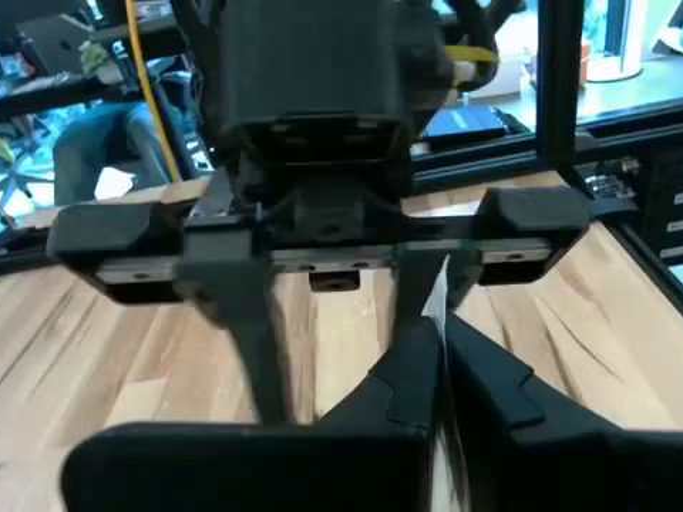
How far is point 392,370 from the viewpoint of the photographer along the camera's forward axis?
2.98 inches

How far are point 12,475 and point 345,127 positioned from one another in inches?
15.36

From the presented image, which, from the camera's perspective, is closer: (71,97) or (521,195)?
(521,195)

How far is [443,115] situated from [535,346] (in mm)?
419

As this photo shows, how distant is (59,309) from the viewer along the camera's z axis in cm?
53.3

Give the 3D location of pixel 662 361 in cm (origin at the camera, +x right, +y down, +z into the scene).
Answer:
(22.3, 7.4, 29.9)

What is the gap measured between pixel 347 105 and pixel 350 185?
0.045 meters

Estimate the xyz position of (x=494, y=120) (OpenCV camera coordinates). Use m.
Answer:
(0.211, -0.187, 0.618)

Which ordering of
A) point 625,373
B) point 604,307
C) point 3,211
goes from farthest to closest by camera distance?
point 3,211
point 604,307
point 625,373

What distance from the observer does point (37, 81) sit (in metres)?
1.947

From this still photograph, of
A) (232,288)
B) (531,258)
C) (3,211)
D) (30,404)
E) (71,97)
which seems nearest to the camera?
(232,288)

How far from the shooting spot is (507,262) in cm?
18.1

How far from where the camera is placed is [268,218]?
0.169m

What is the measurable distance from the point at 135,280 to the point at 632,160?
1.852ft

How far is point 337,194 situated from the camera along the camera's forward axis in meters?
0.163

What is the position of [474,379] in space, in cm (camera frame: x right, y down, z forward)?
(2.1, 2.0, 7.2)

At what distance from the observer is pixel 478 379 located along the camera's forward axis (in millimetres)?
71

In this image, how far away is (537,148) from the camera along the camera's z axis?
0.536 m

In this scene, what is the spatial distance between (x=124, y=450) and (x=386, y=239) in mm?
142

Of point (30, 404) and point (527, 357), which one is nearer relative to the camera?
point (527, 357)

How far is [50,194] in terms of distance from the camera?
10.722 ft

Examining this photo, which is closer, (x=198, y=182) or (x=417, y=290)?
(x=417, y=290)

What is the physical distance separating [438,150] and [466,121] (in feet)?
0.207
